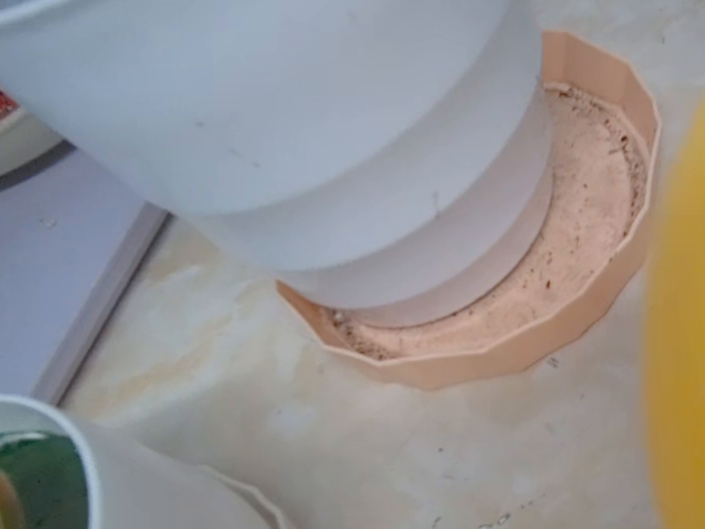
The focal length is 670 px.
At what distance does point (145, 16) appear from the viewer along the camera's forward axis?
0.452 ft

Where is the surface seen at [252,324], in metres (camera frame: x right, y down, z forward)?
(-0.032, 0.021, 0.261)

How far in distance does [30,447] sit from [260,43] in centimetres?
8.9

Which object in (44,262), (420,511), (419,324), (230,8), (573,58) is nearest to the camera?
(230,8)

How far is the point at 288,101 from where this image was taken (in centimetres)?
14.9

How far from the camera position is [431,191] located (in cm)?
17.0

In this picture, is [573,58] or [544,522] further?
[573,58]

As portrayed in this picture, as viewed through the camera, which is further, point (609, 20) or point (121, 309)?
point (121, 309)

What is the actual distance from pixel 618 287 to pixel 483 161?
0.055m

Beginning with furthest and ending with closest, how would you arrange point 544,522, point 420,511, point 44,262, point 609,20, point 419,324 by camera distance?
point 44,262
point 609,20
point 419,324
point 420,511
point 544,522

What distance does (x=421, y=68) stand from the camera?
153 millimetres

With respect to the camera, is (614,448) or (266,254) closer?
(614,448)

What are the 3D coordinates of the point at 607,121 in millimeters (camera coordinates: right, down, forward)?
(86, -47, 229)

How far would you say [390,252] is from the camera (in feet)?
0.594

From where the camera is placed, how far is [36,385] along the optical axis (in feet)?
0.944

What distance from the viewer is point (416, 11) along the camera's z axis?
0.147 metres

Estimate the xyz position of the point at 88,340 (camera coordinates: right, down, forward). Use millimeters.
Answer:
(-91, 30, 293)

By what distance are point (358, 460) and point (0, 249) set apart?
21.6cm

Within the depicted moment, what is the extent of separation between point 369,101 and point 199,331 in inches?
5.65

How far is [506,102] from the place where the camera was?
0.172 m

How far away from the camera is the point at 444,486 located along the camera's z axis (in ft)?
0.604

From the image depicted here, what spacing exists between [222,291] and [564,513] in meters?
0.159

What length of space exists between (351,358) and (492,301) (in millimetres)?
45
